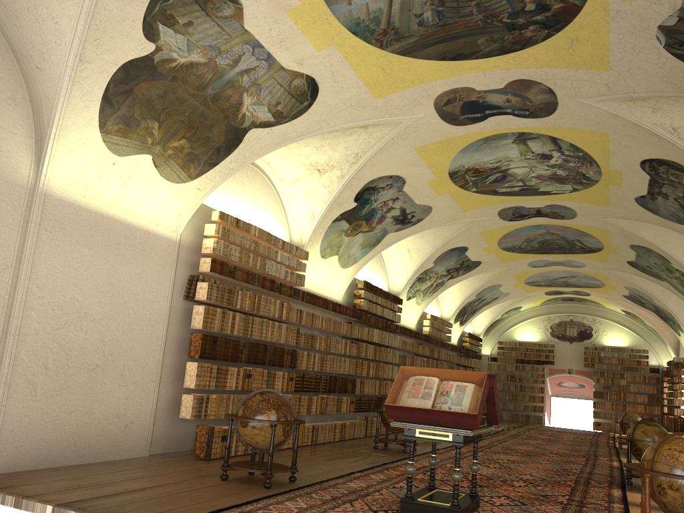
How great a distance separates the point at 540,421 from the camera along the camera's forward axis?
1372 inches

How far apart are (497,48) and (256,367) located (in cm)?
879

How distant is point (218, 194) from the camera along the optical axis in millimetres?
12862

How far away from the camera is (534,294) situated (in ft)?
110

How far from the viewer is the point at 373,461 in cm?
1292

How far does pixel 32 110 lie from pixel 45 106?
0.74 feet

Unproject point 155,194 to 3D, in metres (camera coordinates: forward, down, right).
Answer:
(10.68, -1.34, -3.37)

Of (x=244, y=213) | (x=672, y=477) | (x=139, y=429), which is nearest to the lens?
(x=672, y=477)

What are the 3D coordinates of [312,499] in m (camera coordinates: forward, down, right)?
(8.18, 3.20, -0.41)

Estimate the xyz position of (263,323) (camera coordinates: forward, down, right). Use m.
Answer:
(13.39, 1.25, -1.77)

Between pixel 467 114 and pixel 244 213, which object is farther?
pixel 244 213

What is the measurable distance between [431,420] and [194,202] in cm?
644

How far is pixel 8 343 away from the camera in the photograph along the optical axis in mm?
8316

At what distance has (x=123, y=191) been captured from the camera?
10.1 metres

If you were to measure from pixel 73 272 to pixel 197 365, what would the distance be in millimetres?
3066

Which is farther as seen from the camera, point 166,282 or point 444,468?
point 444,468

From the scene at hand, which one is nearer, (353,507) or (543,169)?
(353,507)

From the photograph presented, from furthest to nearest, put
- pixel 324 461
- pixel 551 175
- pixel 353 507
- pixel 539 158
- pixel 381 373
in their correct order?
1. pixel 381 373
2. pixel 551 175
3. pixel 539 158
4. pixel 324 461
5. pixel 353 507

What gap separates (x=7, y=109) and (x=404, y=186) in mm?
9890

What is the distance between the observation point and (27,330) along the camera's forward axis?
8.55 m

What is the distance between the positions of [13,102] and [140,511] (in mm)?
5901

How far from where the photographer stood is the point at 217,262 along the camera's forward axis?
11.8 meters

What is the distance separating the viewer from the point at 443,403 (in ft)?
25.5
